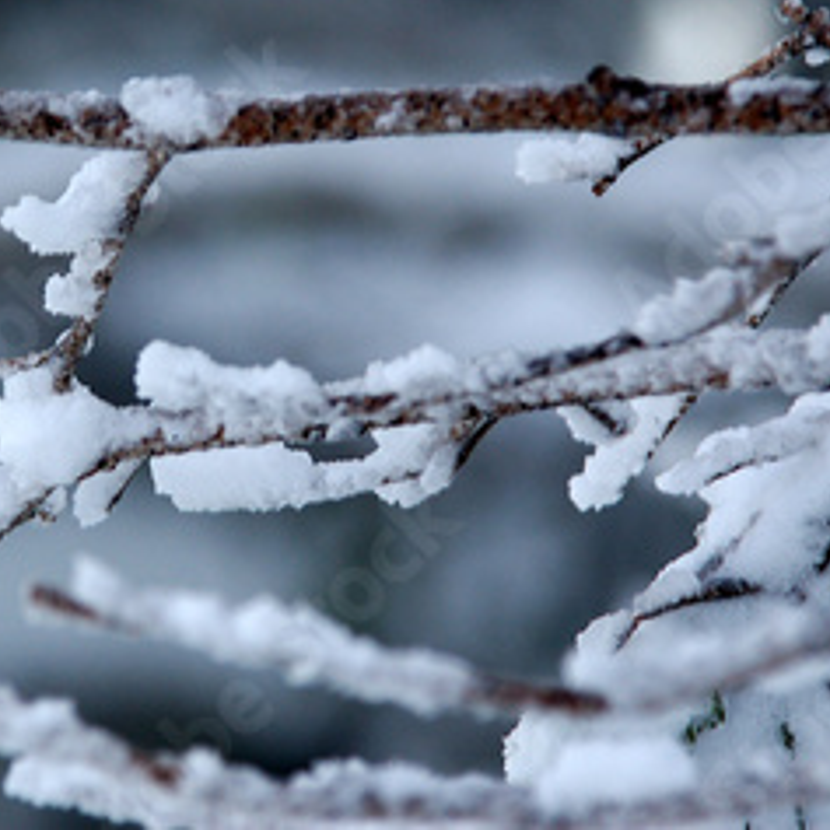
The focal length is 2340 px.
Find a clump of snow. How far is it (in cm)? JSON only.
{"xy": [229, 390], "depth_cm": 36.3}
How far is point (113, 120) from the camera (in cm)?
36.6
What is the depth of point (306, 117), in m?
0.363
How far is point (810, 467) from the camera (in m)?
0.435
